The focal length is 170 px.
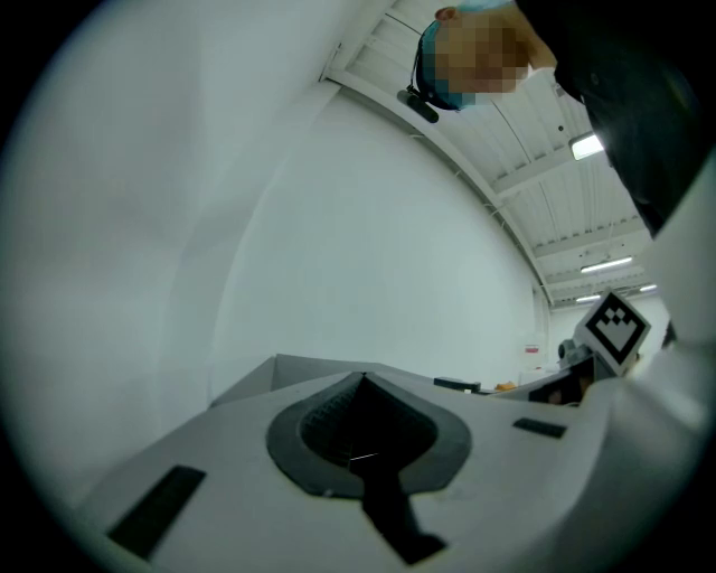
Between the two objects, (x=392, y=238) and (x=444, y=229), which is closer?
(x=392, y=238)

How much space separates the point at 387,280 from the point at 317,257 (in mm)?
309

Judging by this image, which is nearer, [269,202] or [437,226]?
[269,202]

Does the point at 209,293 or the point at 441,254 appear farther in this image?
the point at 441,254

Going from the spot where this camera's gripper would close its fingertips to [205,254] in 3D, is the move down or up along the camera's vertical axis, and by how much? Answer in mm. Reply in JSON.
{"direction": "up", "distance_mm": 147}

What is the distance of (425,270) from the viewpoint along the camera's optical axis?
2.809 ft

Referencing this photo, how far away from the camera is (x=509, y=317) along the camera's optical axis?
4.715 ft

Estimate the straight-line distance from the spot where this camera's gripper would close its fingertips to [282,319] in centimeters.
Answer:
44.3

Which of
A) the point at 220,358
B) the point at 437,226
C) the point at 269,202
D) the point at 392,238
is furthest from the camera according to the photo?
the point at 437,226

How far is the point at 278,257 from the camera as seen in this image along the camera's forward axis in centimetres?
50.6

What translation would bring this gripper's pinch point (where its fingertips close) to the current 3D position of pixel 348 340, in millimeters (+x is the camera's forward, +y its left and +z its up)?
(460, 43, -135)

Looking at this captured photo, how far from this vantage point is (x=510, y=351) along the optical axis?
1.37 metres

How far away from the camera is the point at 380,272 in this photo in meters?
0.70

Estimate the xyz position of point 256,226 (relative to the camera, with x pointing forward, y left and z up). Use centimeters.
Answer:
(48.5, 33.2, 19.6)

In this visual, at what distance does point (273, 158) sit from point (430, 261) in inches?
35.55

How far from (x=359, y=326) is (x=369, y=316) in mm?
57

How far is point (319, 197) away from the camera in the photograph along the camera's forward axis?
622mm

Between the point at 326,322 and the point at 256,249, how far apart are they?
0.33 m

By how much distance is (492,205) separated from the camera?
189.5 centimetres

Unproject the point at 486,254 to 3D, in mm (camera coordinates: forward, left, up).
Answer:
(1382, -1222, 308)

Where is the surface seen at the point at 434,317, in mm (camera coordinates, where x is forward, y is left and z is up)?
(817, -390, -158)

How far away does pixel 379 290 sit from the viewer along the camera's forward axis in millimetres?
677

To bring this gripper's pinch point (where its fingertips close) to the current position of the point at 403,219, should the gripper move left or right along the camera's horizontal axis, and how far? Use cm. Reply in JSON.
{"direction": "right", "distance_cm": 23.1}

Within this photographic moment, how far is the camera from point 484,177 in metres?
1.73

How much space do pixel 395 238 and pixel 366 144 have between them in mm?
665

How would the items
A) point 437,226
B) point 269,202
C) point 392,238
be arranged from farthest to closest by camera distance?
point 437,226 > point 392,238 > point 269,202

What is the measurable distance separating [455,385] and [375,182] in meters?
0.93
